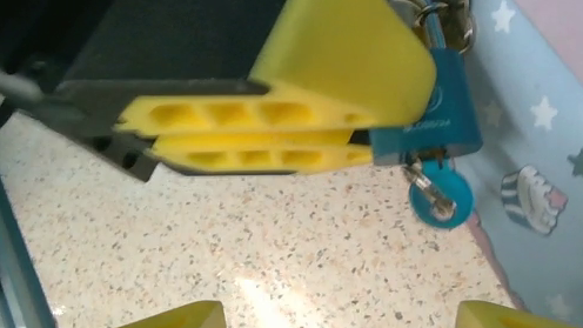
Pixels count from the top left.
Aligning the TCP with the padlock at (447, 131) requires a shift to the right.
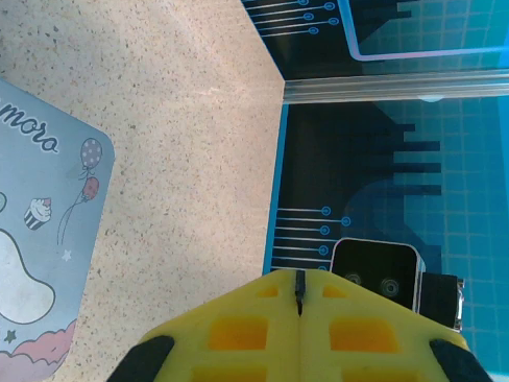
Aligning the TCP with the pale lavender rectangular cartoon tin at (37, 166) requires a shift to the left.
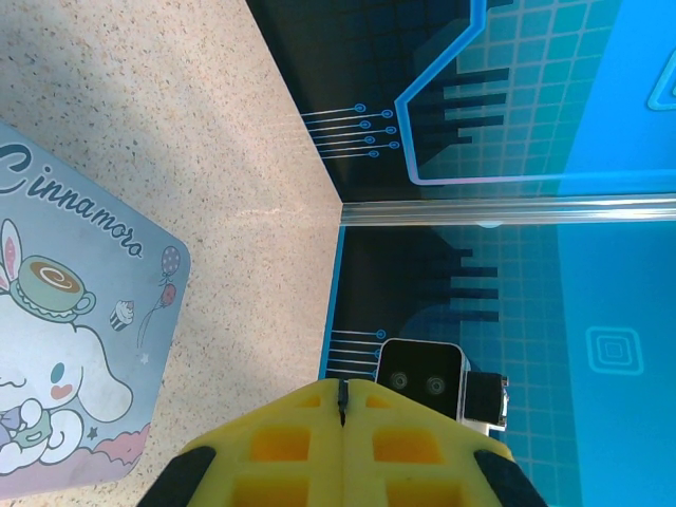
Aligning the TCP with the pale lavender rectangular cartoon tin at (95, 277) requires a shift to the left.
